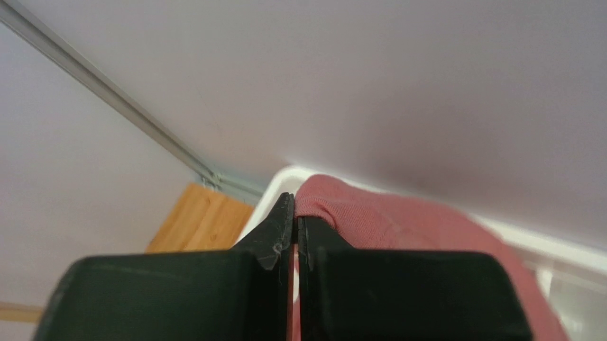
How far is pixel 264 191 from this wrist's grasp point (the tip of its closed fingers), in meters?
0.481

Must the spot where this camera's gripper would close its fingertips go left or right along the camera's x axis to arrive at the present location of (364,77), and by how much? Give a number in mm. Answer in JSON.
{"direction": "right", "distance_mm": 48}

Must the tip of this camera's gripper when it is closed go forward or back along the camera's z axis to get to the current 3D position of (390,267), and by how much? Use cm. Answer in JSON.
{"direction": "back", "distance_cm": 11.6}

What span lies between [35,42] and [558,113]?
1.978ft

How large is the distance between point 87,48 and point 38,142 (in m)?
0.171

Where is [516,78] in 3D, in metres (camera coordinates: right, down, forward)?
(0.119, -0.050, 0.166)

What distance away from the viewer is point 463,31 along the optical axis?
15.6 cm

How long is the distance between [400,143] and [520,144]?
92 mm

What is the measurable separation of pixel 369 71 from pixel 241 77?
0.142 m

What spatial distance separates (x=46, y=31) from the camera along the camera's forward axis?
1.396 ft

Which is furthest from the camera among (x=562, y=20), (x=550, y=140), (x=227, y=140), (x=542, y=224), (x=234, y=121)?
(x=227, y=140)

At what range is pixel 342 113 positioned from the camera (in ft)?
0.913

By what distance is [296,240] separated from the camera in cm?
9.6

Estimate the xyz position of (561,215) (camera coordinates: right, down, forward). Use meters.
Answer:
(0.226, 0.040, 0.261)

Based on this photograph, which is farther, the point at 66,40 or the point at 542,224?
the point at 66,40

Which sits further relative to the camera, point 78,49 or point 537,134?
point 78,49

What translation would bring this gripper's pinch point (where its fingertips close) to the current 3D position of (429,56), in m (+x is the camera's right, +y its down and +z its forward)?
(0.077, -0.084, 0.030)

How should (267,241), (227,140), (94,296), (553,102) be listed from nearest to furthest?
(94,296) < (267,241) < (553,102) < (227,140)

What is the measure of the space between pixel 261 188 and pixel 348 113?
38.4 cm

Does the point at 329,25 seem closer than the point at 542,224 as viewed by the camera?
Yes

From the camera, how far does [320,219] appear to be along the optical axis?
112mm

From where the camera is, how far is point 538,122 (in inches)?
7.30

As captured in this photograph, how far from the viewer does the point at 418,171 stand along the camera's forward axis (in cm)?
31.0

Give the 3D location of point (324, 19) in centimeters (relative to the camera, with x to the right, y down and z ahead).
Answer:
(1.6, -9.5, 19.1)

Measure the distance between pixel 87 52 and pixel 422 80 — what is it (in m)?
0.479

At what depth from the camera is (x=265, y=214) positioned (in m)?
0.436

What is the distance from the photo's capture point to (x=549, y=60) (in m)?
0.149
